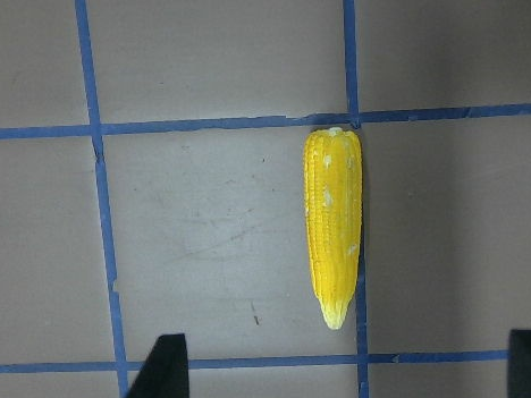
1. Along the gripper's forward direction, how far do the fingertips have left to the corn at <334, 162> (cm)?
Roughly 27 cm ahead of the tips.
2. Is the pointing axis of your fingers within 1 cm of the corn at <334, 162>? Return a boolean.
False
